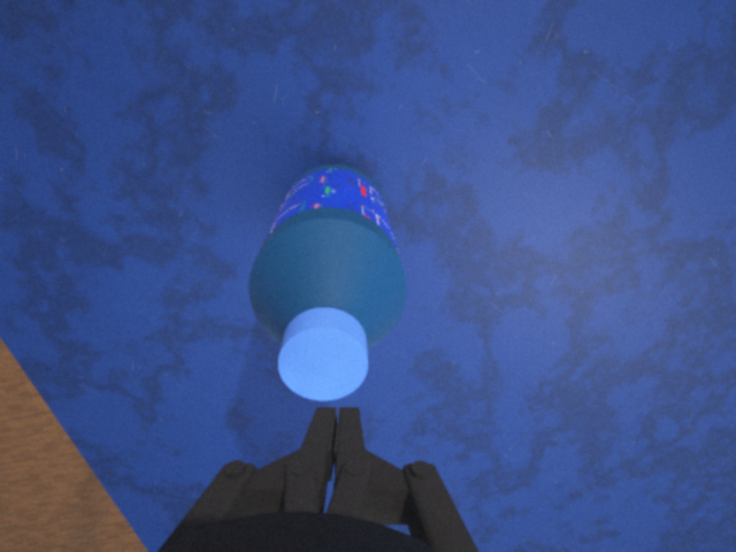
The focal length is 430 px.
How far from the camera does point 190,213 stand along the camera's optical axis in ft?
0.954

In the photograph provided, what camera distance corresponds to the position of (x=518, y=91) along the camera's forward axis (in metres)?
0.268

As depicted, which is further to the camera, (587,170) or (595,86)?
(587,170)

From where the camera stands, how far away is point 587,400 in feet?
1.247

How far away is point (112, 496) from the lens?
1.318ft

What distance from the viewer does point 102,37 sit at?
245 mm

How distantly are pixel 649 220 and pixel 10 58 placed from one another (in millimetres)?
424

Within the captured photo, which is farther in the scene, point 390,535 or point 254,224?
point 254,224

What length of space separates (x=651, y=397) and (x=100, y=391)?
1.556ft

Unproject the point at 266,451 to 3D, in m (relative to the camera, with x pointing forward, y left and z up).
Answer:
(0.387, 0.092, -0.159)

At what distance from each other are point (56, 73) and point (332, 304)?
0.772 ft

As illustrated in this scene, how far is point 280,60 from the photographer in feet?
0.834

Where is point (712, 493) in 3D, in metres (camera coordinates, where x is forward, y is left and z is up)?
(0.443, -0.357, -0.226)

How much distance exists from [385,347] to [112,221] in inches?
8.60

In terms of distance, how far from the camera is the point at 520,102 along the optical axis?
0.889ft

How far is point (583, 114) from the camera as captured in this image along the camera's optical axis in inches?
10.86

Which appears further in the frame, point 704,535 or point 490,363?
point 704,535

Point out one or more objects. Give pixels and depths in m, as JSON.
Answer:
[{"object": "bottle", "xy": [328, 281], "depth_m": 0.159}]
